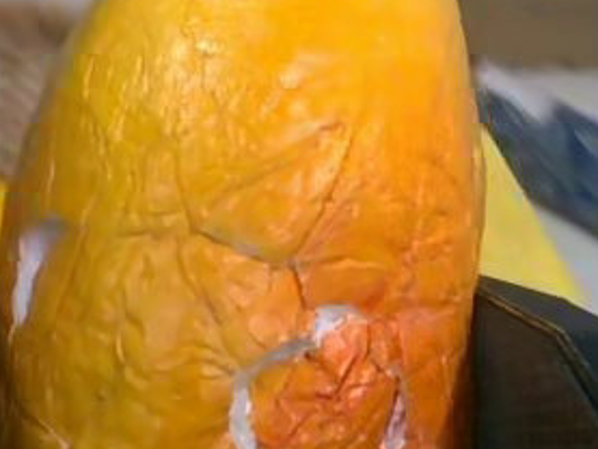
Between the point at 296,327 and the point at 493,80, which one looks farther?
the point at 493,80

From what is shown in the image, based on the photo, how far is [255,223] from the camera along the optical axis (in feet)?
0.257

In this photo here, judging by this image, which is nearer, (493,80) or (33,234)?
(33,234)

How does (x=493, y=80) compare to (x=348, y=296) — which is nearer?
(x=348, y=296)

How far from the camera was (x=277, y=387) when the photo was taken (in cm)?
7.6

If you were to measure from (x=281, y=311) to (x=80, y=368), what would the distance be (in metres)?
0.019

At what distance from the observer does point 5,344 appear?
80 mm

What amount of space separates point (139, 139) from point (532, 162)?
0.378 m

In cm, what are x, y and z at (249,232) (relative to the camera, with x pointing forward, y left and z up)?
(7.8, 0.5, -0.1)

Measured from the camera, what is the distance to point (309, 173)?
3.17 inches

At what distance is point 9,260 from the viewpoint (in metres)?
0.082

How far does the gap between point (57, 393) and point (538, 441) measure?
0.140 ft

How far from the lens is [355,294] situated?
0.264ft

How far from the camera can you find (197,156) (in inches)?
3.11

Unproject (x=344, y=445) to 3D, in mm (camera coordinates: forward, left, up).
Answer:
(78, -4, -20)

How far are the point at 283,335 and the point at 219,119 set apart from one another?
0.069 feet

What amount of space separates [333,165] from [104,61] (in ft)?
0.080

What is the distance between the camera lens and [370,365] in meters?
0.080

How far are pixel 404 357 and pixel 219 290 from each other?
0.019 m

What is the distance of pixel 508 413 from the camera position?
8.4cm

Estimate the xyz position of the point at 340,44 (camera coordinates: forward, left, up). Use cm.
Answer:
(8.6, -0.4, 1.8)
